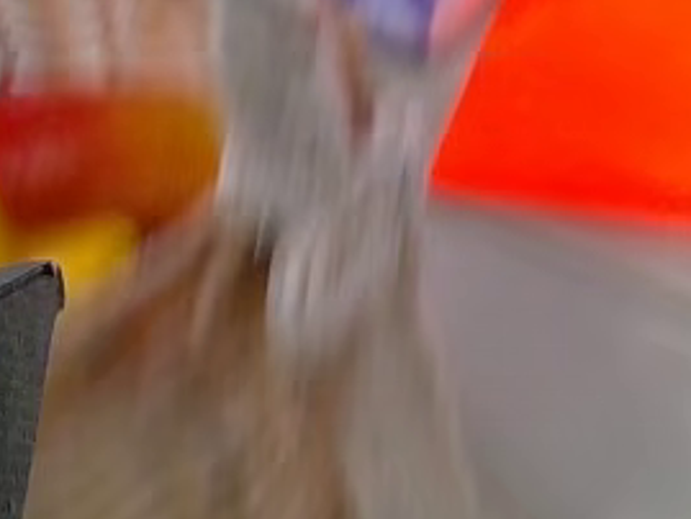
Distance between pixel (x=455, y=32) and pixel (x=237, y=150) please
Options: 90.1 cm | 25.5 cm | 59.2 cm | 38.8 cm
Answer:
25.5 cm
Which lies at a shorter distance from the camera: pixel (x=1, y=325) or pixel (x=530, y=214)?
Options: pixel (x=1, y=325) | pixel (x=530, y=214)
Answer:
pixel (x=1, y=325)
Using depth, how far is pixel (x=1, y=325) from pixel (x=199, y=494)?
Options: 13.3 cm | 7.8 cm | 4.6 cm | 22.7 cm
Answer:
7.8 cm
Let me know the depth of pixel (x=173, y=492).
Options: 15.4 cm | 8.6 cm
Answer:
15.4 cm
